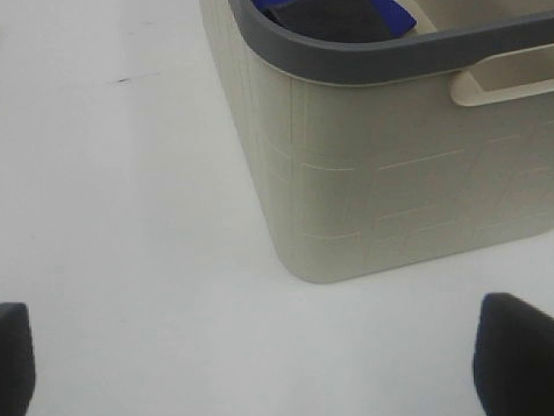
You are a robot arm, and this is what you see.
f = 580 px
(1) Who's farther from the camera here, the spot at 302,259 or the spot at 175,175?
Solution: the spot at 175,175
(2) Estimate how far the spot at 376,23 lies from the spot at 249,204 in the physical scene. In inches, please.
Solution: ~7.9 inches
(3) please estimate depth for the spot at 258,241
In inches, please.
Solution: ~16.9 inches
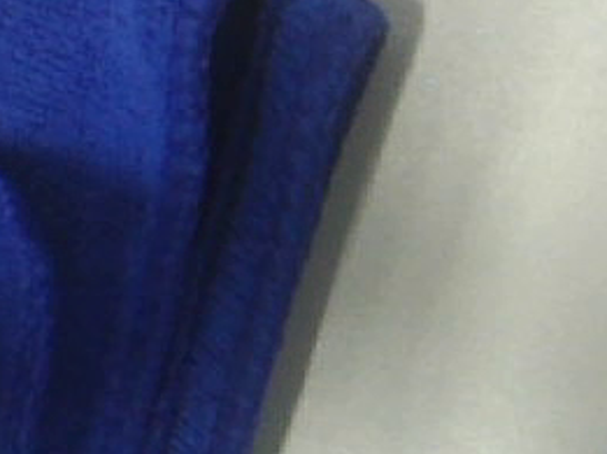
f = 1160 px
(4) Estimate how far the spot at 429,369 lies from the spot at 554,345 in the physical scene. In inches, please.
Solution: ~0.6 inches
(5) please estimate depth for the spot at 268,236
In inches, please.
Solution: ~5.4 inches
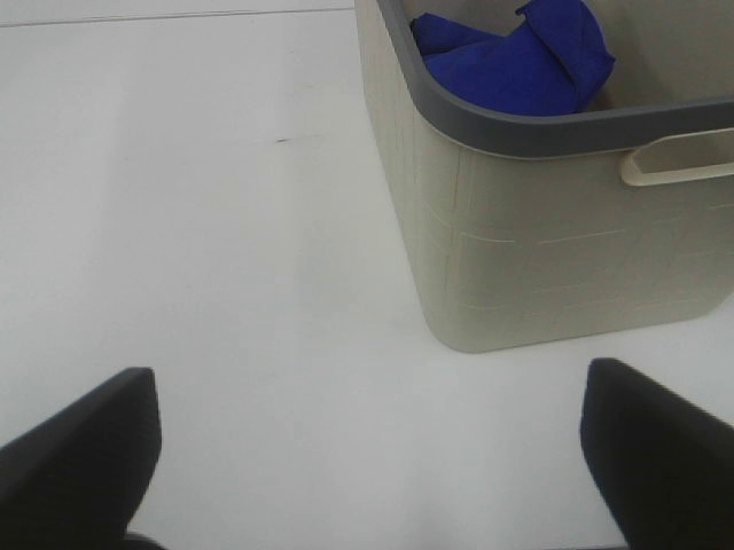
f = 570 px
(6) Estimate how far the spot at 172,277 lies from the spot at 288,48 in the physical scene. In inches, please.
Solution: ~12.7 inches
(7) please estimate depth for the spot at 404,117
In inches, please.
Solution: ~12.8 inches
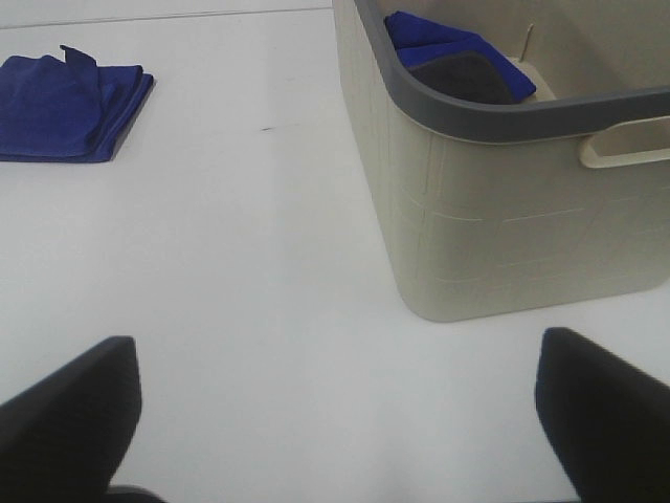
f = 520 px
(8) Estimate how far the spot at 668,418 lies from the spot at 40,245 in the physical scene. In inches, please.
Solution: ~19.1 inches
(9) please estimate depth for the spot at 214,293
In inches, please.
Solution: ~16.6 inches
